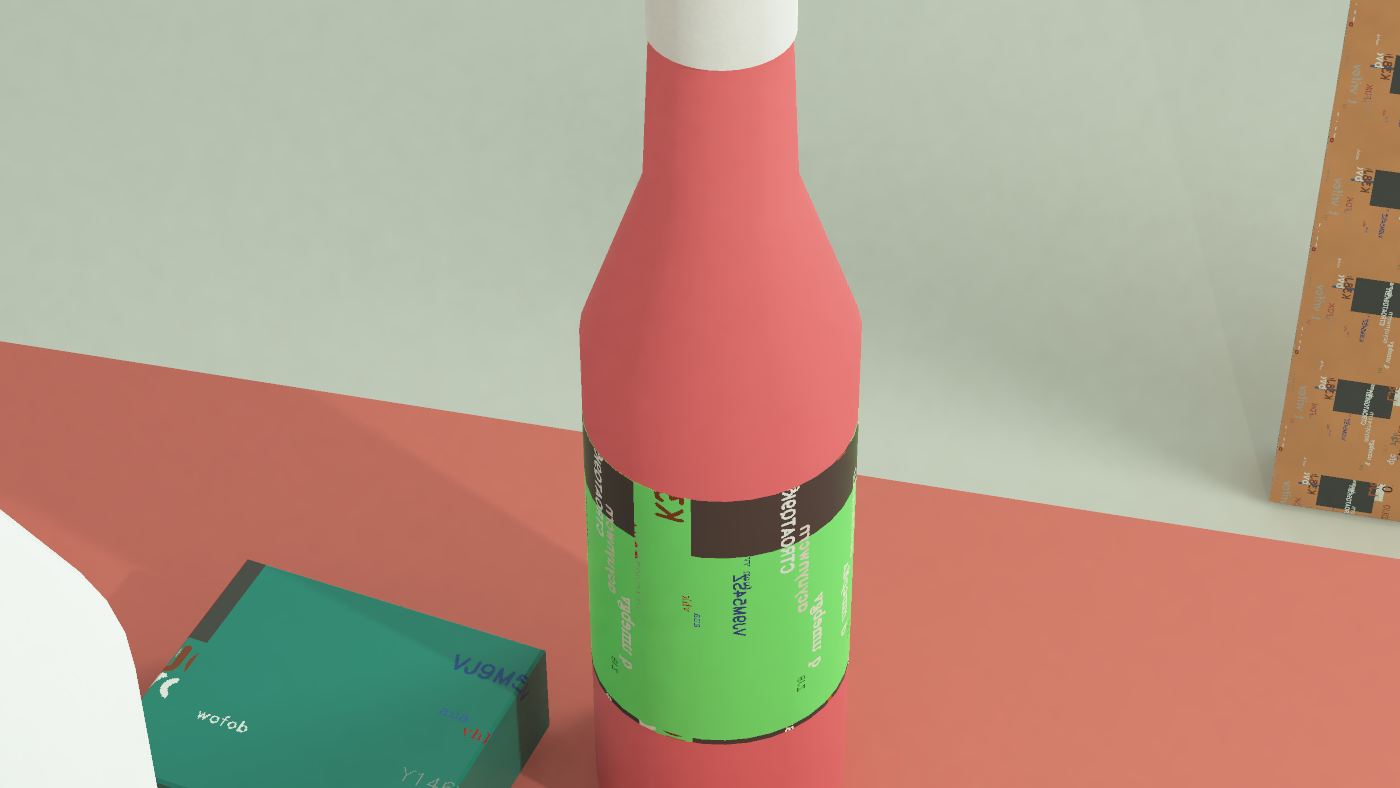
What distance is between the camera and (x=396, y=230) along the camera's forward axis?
7.533ft

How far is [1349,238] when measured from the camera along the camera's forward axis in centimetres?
190.2

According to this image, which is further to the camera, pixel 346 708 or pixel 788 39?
pixel 346 708

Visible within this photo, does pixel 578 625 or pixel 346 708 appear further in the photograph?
pixel 578 625

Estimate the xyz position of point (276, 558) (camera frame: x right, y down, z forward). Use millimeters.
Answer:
(-110, 43, 782)

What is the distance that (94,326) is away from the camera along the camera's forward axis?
2.211 meters

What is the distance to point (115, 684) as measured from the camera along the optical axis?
42.3 centimetres

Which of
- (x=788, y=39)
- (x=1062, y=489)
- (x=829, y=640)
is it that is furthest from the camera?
(x=1062, y=489)

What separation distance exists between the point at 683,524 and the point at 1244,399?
1560 millimetres

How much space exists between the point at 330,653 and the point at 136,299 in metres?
1.558

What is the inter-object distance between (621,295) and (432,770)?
0.449 feet

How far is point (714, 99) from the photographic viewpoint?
1.905 feet

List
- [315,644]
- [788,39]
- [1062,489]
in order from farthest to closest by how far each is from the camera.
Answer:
[1062,489] → [315,644] → [788,39]

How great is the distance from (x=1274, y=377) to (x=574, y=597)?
1.463 metres

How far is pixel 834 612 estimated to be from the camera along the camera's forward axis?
0.671m

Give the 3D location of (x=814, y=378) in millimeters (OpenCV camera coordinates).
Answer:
(24, -3, 618)

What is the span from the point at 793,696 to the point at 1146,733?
0.107 m

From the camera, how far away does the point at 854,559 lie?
0.781 meters

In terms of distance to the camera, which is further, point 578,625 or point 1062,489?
point 1062,489

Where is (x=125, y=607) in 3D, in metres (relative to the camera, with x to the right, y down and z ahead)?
(-0.147, 0.055, 0.769)

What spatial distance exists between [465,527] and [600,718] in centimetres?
10.5

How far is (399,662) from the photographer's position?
0.715 meters

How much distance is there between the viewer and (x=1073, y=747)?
0.731 metres
